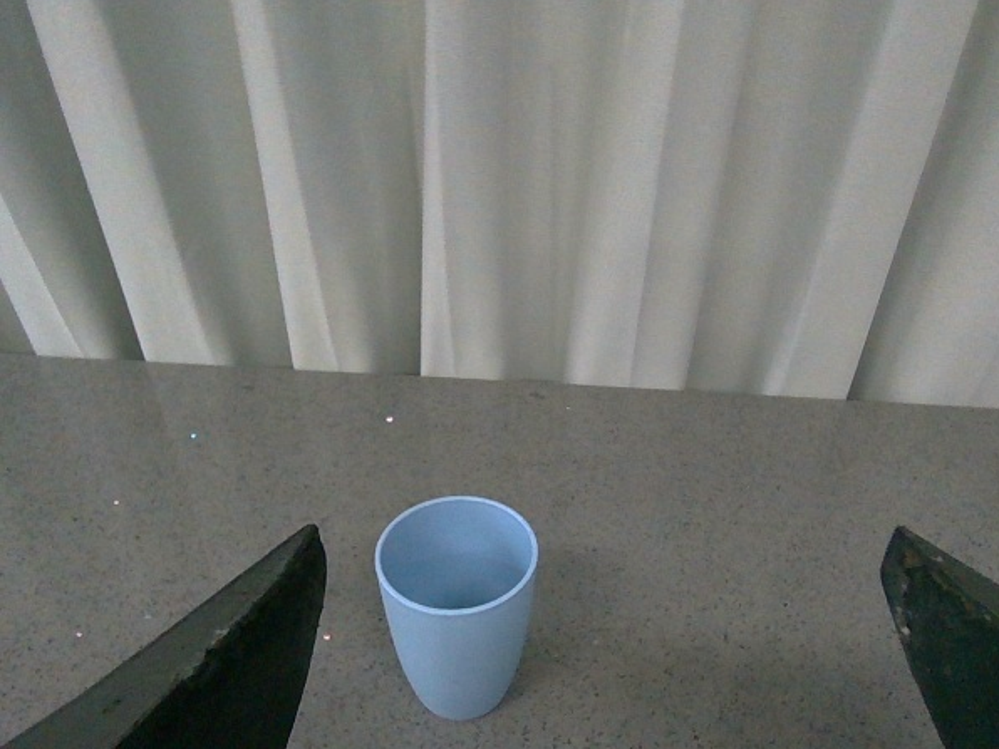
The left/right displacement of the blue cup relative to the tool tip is 5.4 centimetres to the left.
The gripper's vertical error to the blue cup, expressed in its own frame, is 19.7 centimetres down.
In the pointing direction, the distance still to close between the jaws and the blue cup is 21.3 centimetres.
